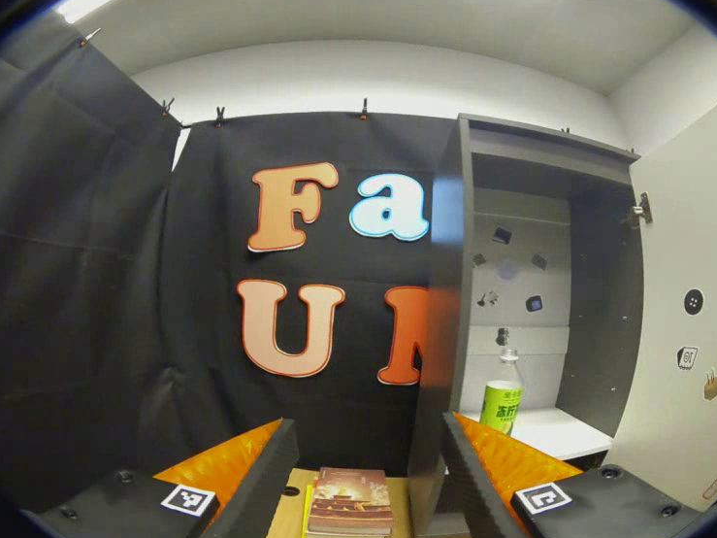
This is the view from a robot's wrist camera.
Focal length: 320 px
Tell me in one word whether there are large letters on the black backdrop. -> Yes
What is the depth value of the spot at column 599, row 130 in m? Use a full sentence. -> The distance from the camera to the spot at column 599, row 130 comes out to 1.280 m.
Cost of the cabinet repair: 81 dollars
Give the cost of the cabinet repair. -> 81 dollars
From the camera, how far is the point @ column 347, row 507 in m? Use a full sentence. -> Measured from the camera, the point @ column 347, row 507 is 0.469 m away.
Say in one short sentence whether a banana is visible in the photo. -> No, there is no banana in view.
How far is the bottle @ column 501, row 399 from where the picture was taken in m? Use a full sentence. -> The estimated depth of the bottle @ column 501, row 399 from the camera is 0.413 m.
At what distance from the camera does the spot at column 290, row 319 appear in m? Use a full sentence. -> The estimated depth of the spot at column 290, row 319 from the camera is 0.884 m.
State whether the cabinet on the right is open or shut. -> It is open.
